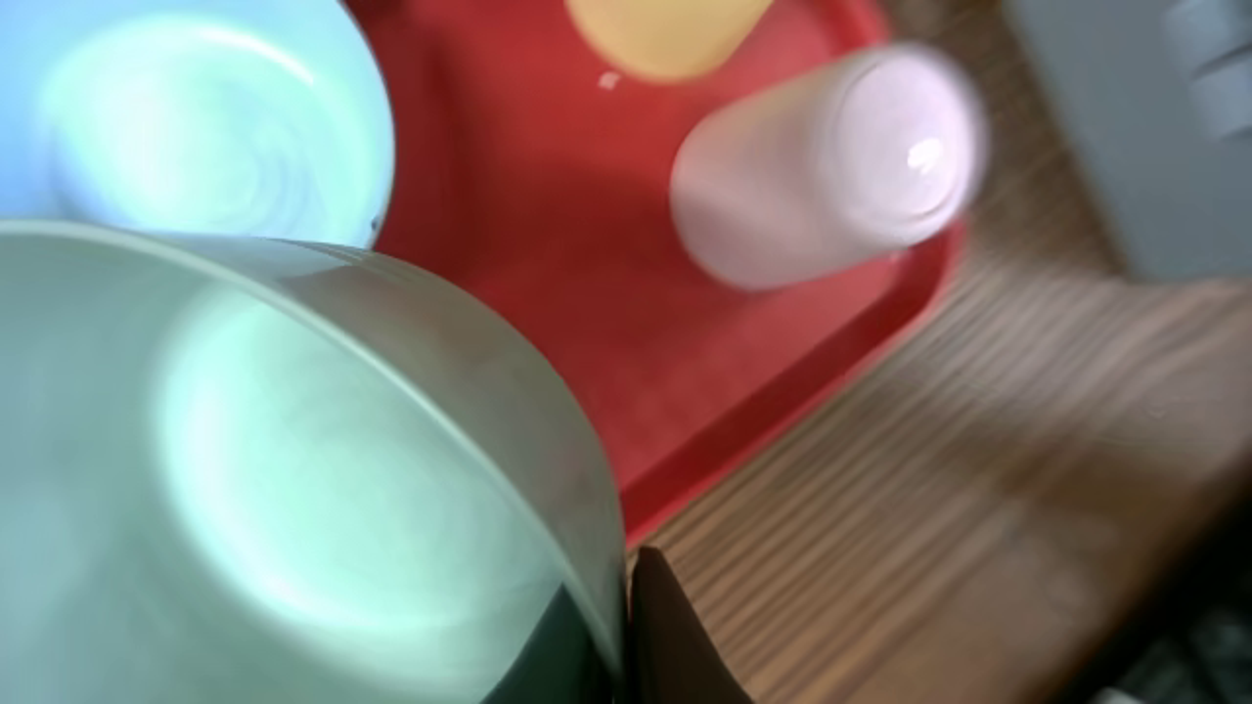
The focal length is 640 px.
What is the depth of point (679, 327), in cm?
25.2
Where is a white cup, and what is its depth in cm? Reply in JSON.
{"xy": [828, 169], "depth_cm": 17.1}
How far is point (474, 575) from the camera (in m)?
0.12
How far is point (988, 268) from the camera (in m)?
0.29
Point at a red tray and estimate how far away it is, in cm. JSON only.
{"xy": [536, 137], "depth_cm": 23.2}
